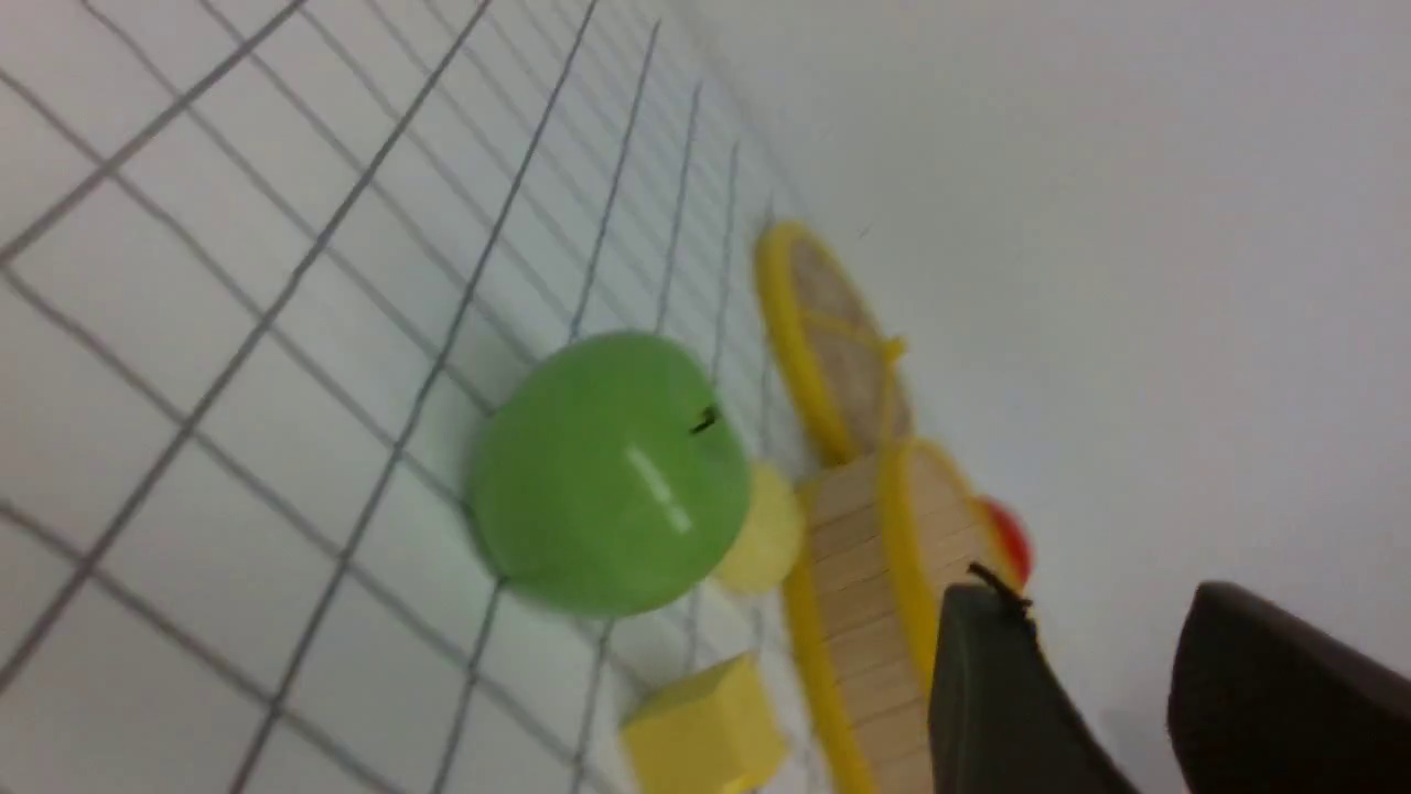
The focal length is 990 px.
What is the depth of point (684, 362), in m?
0.288
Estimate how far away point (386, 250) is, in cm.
30.0
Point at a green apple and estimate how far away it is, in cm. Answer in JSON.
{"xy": [611, 473], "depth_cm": 25.6}
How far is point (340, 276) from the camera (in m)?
0.276
